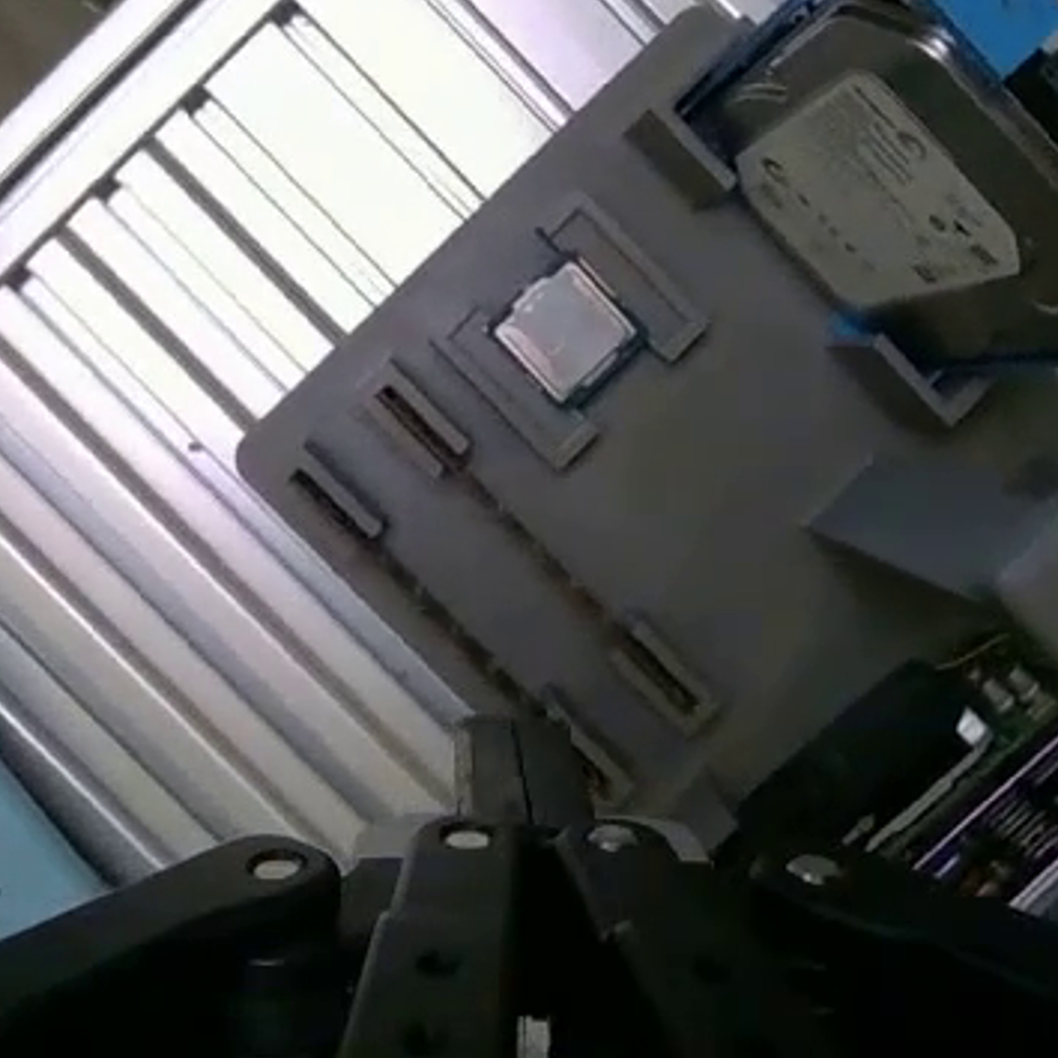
Query: Check whether the width of the square silver processor is under 5 cm.
Result: yes
Query: What's the distance from my viewpoint to the grey parts holder at column 569, row 455? Answer in centimetres.
Result: ~36.2 cm
Query: Find the distance between the square silver processor and the camera. Answer in centimetres.
Result: ~35.8 cm
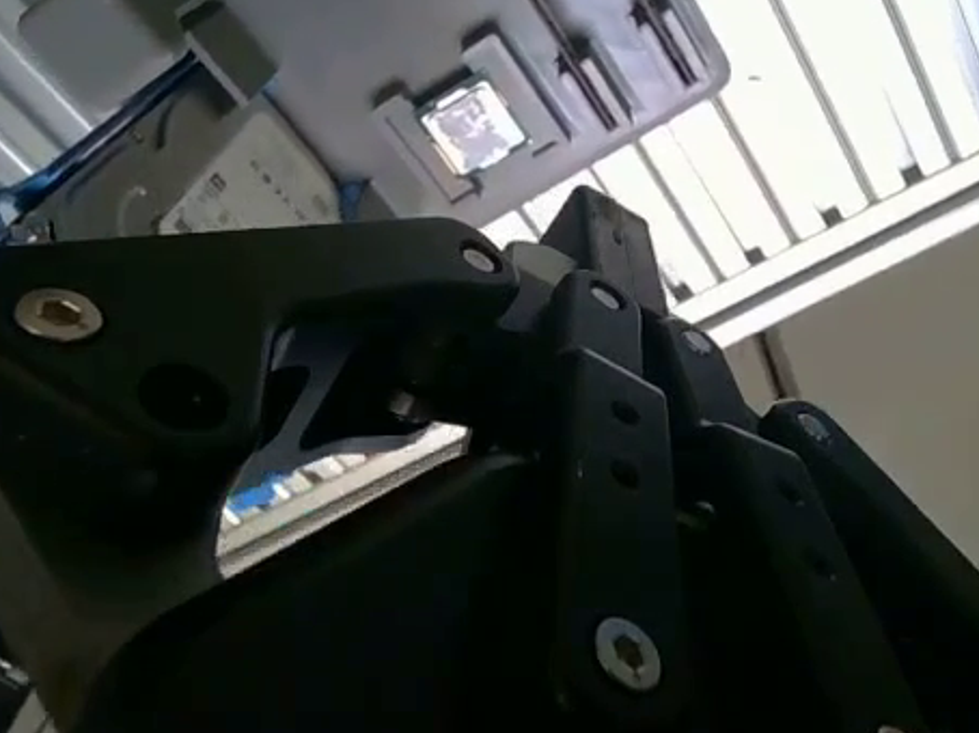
Query: What's the distance from my viewpoint to the square silver processor? Answer in centimetres.
Result: ~35.5 cm
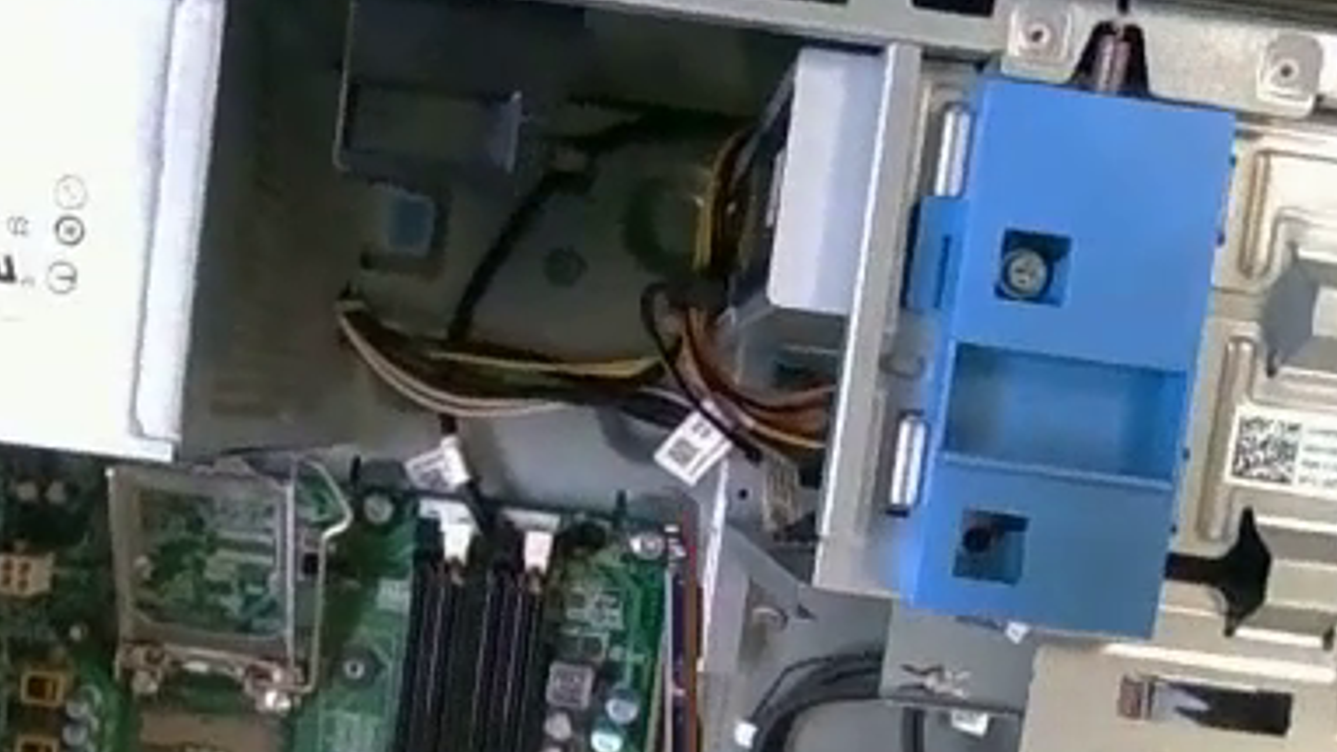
Query: What's the distance from my viewpoint to the blue drive bracket? Answer in centimetres.
Result: ~21.3 cm
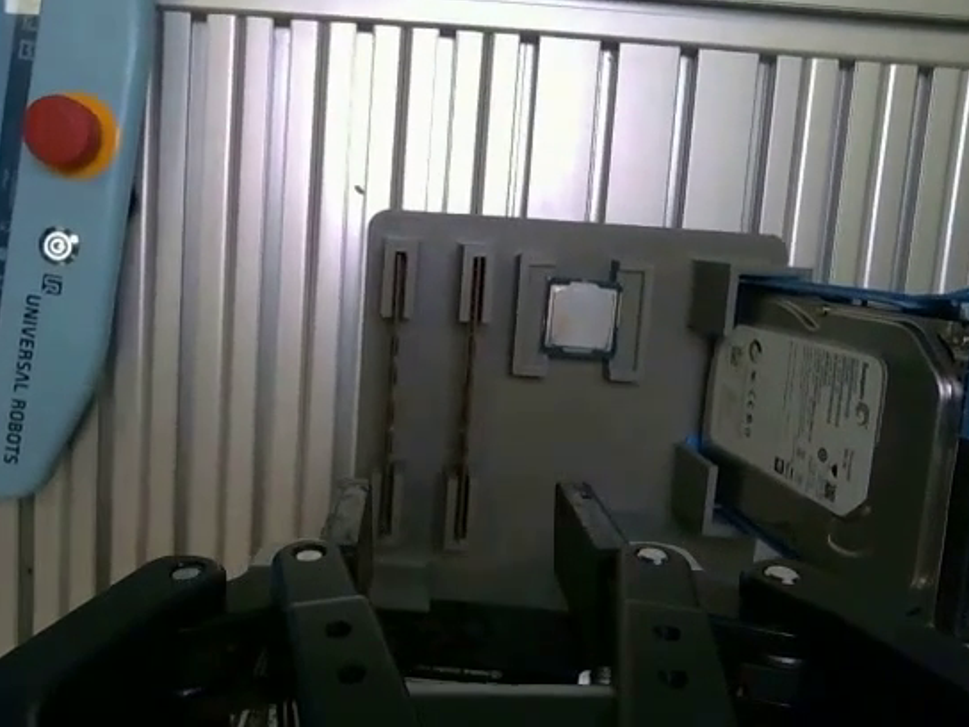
Query: What's the distance from my viewpoint to the square silver processor? Answer in centimetres.
Result: ~33.4 cm
